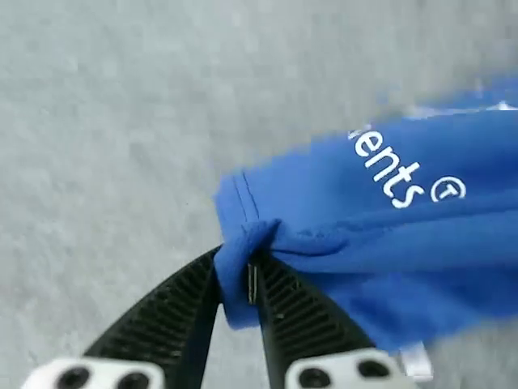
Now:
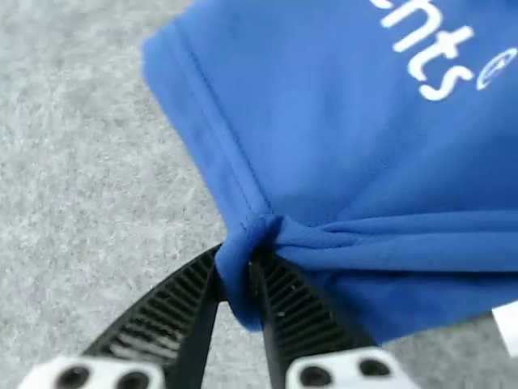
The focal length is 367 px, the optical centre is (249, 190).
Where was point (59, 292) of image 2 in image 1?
[87, 278]
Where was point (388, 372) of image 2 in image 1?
on the gripper
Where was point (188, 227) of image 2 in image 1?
hidden
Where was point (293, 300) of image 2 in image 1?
on the gripper
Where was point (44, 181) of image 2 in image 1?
[94, 196]
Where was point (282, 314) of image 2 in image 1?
on the gripper
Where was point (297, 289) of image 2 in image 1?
on the gripper
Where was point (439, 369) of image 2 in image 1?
hidden
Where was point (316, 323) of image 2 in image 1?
on the gripper
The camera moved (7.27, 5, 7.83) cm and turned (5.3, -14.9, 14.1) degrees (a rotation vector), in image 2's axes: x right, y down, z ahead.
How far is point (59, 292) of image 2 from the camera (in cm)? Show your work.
Same point in image 1: (87, 278)
Lens distortion: small
Without the rotation = (87, 278) rotated by (-5.3, 14.9, -14.1) degrees = (216, 332)
Shift in x = 216 - 59 = 157 px
Pixels from centre = 216 - 249 = -33 px
Depth = (focal length * move right - pixels from centre * move ahead) / shift = (367 * 7.27 - (-33) * 7.83) / 157 = (2668.09 - (-258.39)) / 157 = 2926.48 / 157 = 18.6 cm
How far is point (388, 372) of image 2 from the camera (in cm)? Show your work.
Same point in image 1: it moves with the camera, so can't triangulate
Depth by eye ≈ 7.4 cm
